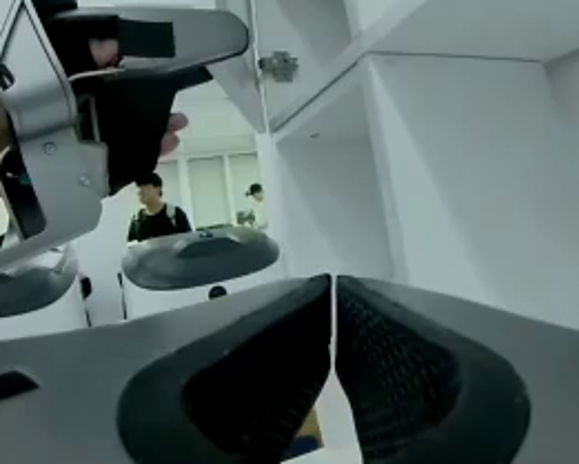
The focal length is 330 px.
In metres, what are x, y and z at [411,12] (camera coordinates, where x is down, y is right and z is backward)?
(-0.117, 0.066, -0.146)

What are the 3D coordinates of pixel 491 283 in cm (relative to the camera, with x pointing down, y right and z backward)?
(4.8, 15.3, -24.1)

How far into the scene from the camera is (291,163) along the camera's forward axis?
456 millimetres

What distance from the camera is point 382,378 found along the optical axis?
0.095 m

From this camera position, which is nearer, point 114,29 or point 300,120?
point 114,29

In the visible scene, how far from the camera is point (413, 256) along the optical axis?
21.8 centimetres

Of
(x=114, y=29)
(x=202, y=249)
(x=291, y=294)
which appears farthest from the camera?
(x=202, y=249)

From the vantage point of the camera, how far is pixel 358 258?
19.59 inches

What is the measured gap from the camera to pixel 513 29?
0.572 feet

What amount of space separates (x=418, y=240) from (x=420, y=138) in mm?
70

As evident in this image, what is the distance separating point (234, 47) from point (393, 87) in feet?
0.360

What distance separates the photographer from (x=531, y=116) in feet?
0.813

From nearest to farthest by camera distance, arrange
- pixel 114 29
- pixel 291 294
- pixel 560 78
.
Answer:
1. pixel 291 294
2. pixel 114 29
3. pixel 560 78

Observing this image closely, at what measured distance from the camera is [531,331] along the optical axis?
0.237 ft

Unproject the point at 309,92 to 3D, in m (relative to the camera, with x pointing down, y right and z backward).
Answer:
(-0.132, 0.017, -0.300)

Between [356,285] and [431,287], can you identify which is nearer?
[356,285]

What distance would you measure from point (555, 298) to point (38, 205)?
0.391 m

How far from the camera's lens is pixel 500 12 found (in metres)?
0.148

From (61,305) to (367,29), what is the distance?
1.054m

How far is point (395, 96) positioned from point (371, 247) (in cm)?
32.5

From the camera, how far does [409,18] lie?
0.502 feet

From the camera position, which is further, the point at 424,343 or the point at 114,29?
the point at 114,29

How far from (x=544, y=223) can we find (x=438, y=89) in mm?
165
